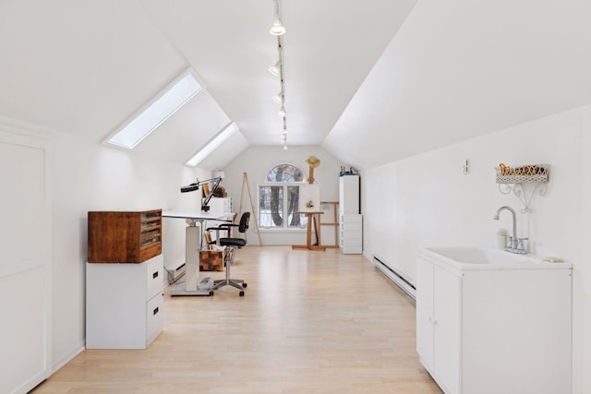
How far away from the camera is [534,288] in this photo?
2.25m

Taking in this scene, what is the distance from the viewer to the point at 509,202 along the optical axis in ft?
9.29

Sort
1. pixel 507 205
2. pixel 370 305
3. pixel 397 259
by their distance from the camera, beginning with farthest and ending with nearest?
pixel 397 259 → pixel 370 305 → pixel 507 205

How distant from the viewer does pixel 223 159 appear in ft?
28.7

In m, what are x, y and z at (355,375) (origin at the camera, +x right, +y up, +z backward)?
(0.46, -1.39, -2.83)

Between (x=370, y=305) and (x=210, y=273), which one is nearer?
(x=370, y=305)

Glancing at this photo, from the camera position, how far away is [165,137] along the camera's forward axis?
493 cm

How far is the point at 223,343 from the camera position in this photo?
11.2 feet

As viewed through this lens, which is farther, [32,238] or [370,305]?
[370,305]

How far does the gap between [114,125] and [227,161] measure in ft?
19.3

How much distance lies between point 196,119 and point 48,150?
2557 millimetres

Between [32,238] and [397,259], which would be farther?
[397,259]

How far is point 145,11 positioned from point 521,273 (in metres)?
2.95

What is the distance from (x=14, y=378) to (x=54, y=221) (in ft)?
3.66

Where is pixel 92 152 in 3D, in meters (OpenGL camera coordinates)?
(-1.95, 0.43, -3.50)

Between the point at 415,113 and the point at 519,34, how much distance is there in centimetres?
181

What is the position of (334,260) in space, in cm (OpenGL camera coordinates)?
(82, -133, -763)

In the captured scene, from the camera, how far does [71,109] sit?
2857 mm

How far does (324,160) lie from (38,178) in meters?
7.58

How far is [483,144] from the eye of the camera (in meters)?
3.20

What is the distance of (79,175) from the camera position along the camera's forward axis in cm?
326

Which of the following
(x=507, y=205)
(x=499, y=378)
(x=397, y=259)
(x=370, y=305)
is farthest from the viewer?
(x=397, y=259)

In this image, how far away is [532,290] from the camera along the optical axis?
7.38 feet
